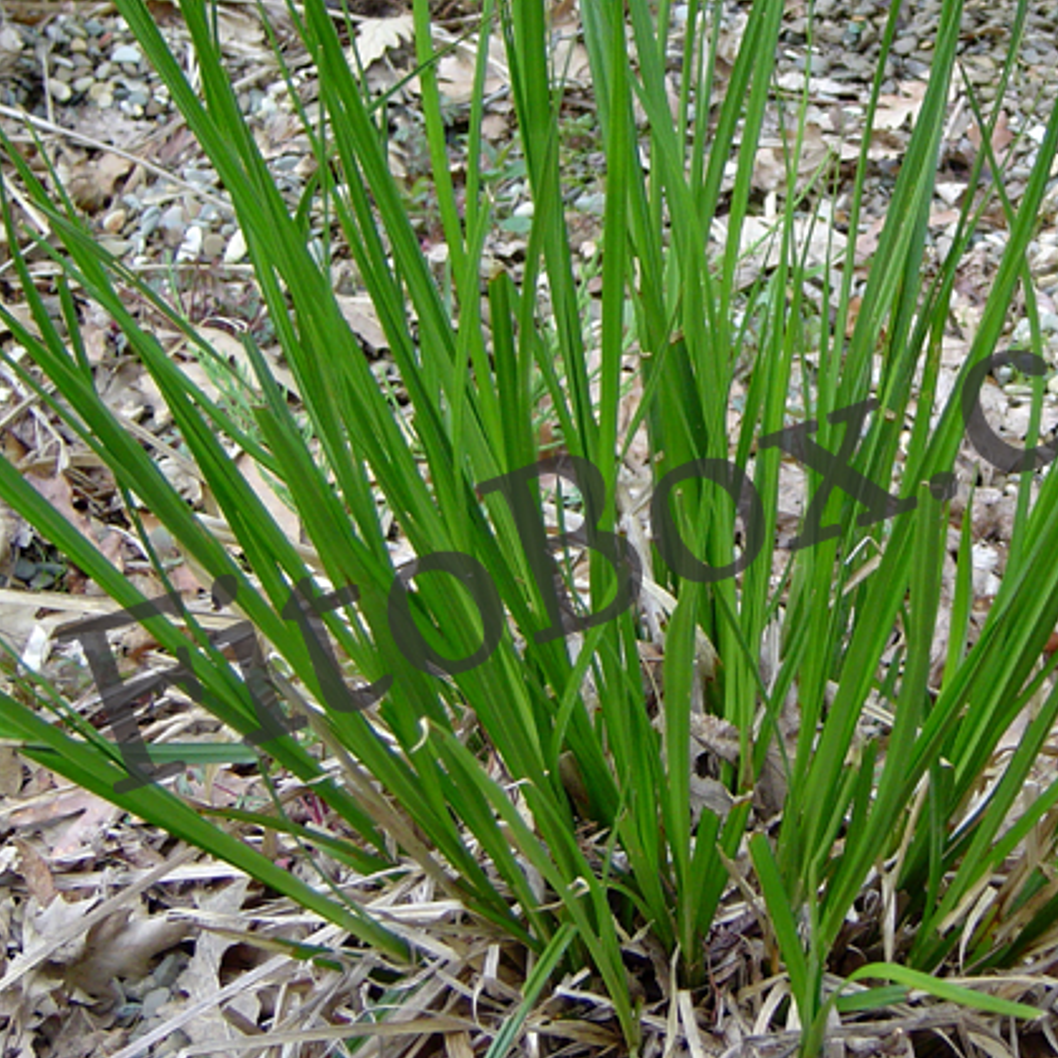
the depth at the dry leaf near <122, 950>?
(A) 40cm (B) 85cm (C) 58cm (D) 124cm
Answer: B
